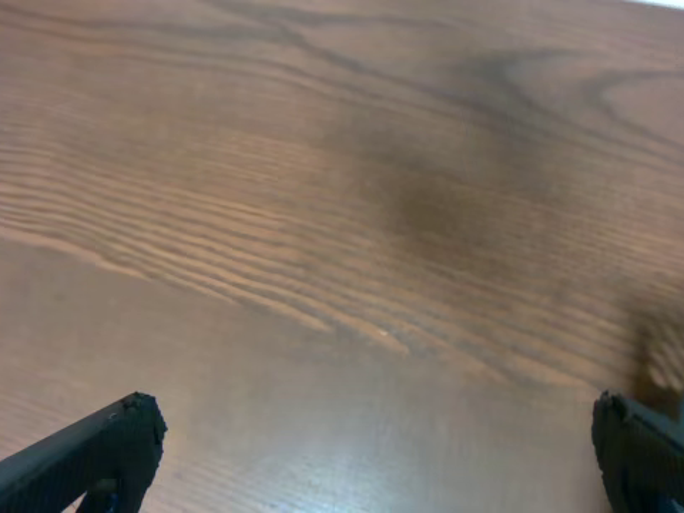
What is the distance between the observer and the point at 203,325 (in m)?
0.367

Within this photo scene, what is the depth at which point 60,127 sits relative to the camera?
0.432 metres

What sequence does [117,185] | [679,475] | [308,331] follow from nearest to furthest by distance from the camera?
1. [679,475]
2. [308,331]
3. [117,185]

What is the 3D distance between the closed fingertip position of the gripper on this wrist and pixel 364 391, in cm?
25.2

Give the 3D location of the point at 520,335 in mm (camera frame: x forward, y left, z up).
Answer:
(332, -132, -58)

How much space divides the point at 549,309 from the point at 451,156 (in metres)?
0.144

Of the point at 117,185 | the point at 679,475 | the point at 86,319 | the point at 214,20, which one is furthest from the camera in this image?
the point at 214,20

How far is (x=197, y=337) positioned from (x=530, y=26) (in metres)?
0.383

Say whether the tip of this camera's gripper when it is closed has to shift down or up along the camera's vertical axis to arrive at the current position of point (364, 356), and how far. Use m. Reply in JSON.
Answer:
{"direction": "down", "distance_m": 0.041}

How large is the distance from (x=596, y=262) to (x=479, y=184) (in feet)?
0.351

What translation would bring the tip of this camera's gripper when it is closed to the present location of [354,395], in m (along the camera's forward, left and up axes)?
(0.243, -0.004, -0.068)

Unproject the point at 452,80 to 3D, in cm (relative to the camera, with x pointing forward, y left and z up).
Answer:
(39.0, -9.5, 15.1)

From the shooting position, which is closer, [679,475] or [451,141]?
[679,475]

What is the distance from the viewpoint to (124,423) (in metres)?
0.089

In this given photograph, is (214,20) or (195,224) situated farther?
(214,20)

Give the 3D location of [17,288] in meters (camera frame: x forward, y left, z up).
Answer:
(0.396, 0.266, -0.026)

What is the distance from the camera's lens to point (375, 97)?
396 millimetres

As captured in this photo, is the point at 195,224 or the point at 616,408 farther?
the point at 195,224

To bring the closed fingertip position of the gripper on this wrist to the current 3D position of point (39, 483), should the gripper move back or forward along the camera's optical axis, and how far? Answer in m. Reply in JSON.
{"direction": "back", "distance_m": 0.025}

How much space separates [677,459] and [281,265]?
1.057 feet

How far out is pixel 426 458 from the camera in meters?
0.321

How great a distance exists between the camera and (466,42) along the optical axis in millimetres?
398

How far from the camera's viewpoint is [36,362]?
0.377 metres

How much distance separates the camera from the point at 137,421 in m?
0.093

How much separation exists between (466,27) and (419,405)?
1.056 feet

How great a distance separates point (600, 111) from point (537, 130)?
0.178 ft

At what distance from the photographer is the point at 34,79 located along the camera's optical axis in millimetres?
450
